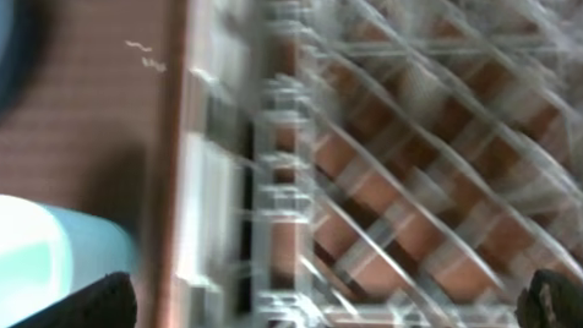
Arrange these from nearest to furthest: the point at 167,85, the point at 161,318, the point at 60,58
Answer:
the point at 161,318
the point at 167,85
the point at 60,58

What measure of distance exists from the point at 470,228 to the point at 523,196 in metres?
0.04

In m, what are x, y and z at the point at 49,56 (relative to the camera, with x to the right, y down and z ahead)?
(-0.190, -0.085, 0.327)

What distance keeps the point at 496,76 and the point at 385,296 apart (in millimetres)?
164

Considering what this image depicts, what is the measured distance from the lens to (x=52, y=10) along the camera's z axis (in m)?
0.33

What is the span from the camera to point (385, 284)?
10.02 inches

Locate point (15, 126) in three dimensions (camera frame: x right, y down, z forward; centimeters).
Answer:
(-21.1, -2.9, 32.0)

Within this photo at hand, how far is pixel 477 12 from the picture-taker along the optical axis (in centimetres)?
26.2

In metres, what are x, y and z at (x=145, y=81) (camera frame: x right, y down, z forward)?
(-0.110, -0.062, 0.308)

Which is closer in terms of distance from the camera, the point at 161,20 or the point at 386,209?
the point at 386,209

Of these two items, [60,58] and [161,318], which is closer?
[161,318]

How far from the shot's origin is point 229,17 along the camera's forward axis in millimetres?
228

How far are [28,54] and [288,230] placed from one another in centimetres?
25.3

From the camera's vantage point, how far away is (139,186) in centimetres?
29.4

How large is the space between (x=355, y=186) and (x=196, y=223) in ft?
0.40

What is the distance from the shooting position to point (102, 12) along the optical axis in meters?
0.33

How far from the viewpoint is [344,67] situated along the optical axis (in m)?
0.27

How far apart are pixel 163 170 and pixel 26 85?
13.8 centimetres

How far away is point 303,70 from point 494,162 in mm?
143

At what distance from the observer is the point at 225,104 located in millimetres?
217

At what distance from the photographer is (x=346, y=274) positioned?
25.9 centimetres

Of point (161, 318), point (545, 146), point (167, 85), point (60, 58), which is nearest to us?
point (545, 146)

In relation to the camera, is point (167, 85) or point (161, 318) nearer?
point (161, 318)
